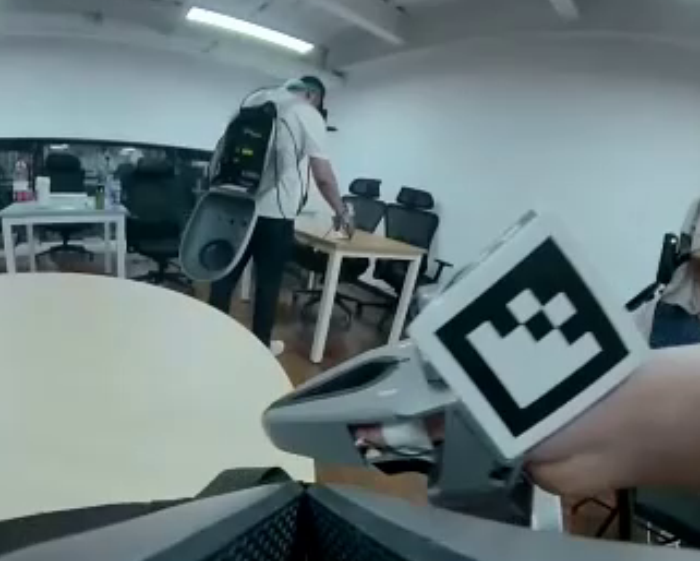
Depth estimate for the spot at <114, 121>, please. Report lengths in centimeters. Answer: Close to 307.1 cm.
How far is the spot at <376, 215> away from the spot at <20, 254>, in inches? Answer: Just about 153.7 in.
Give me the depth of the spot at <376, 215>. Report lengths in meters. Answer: That's 2.843 m.
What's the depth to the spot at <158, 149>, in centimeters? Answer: Close to 351.5 cm.
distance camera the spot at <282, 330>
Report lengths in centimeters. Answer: Approximately 234.6 cm.
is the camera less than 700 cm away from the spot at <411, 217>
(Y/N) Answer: Y
